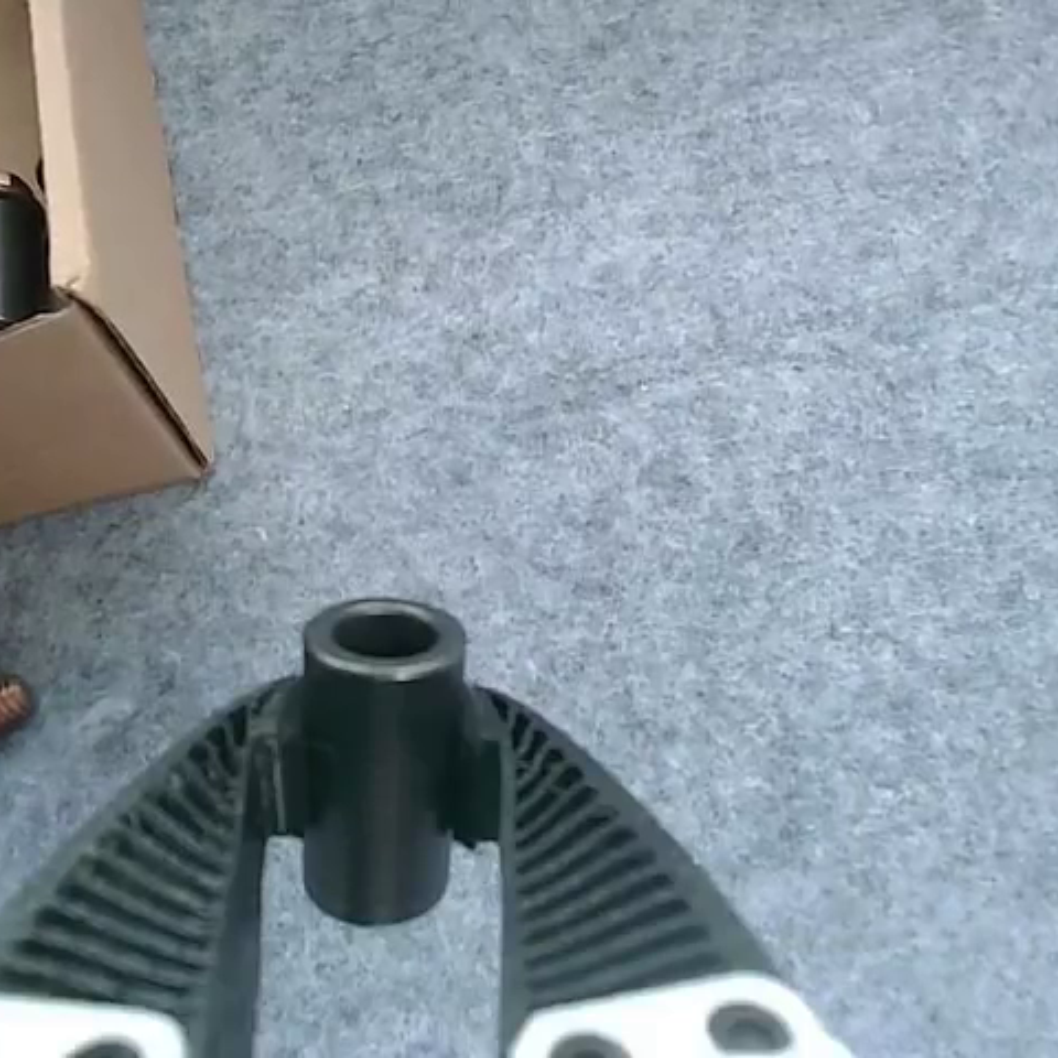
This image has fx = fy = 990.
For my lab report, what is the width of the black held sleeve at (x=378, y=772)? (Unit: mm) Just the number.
17
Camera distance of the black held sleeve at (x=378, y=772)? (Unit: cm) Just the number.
11.3
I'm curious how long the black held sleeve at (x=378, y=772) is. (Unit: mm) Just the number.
39
